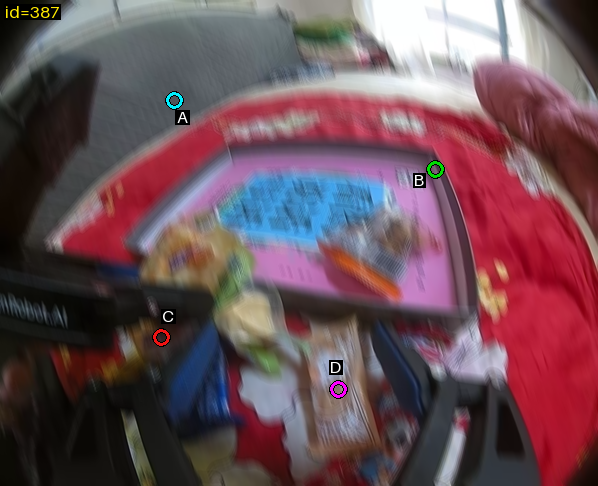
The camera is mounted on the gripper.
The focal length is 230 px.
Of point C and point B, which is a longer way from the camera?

point B

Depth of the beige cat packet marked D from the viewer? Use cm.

9.7

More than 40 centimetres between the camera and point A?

Yes.

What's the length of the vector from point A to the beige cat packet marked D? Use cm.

95.0

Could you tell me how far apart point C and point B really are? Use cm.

30.2

